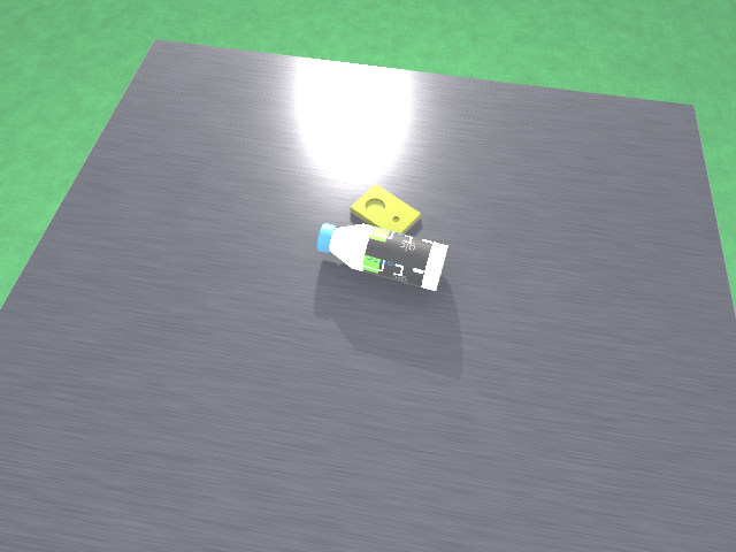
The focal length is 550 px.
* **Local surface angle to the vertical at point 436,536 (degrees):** 90°
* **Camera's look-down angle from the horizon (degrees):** 59°
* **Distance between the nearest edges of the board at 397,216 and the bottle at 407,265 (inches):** 0.5 inches
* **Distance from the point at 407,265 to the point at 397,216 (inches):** 3.6 inches
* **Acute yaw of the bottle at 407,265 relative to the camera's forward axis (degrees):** 74°
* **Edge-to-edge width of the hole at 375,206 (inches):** 0.9 inches
